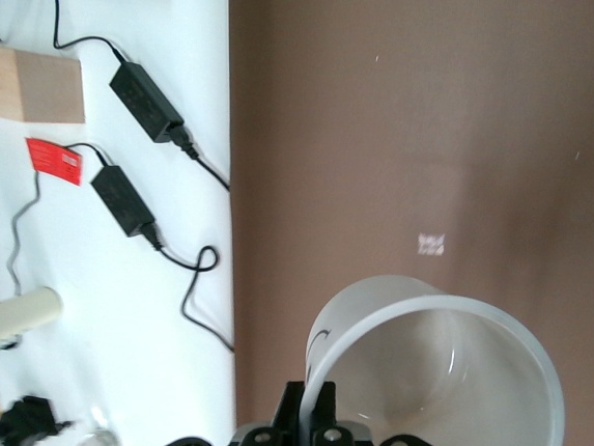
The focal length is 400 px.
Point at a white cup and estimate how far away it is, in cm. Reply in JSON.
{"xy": [427, 363], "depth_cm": 22.5}
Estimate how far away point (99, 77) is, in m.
0.585
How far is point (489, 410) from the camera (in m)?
0.188
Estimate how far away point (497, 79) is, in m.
0.403
